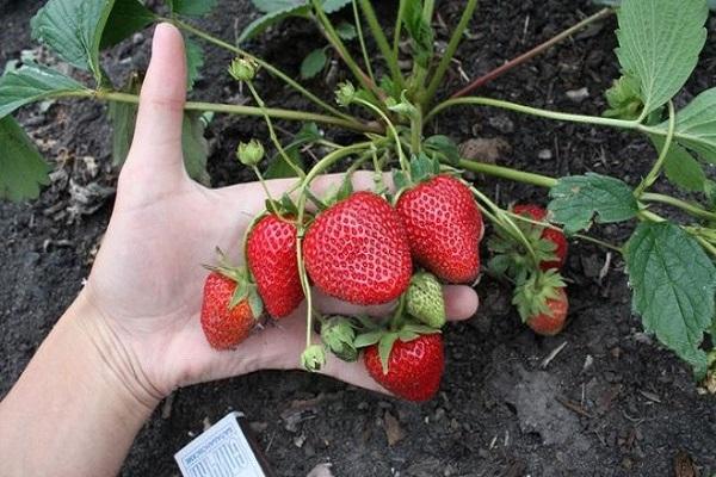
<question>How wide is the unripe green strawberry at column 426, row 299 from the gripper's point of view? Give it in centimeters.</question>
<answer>1.8 cm.</answer>
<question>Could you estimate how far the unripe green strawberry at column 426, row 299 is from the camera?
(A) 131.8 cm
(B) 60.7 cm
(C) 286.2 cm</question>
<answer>B</answer>
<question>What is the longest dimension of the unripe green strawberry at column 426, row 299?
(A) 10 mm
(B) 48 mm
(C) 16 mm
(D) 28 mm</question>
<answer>D</answer>
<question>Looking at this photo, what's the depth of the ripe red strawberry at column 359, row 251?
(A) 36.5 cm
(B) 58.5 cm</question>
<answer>B</answer>
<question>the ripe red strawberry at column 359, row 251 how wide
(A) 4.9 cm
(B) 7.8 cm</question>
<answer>A</answer>
